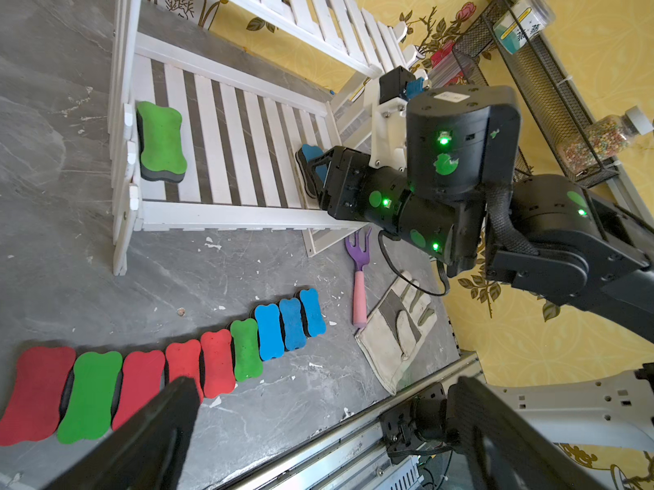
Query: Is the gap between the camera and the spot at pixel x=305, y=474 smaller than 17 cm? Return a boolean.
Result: False
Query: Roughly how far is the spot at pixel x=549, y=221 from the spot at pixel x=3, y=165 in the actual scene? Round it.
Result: approx 51 cm
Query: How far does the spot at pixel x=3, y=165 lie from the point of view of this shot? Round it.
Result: Estimated at 28 cm.
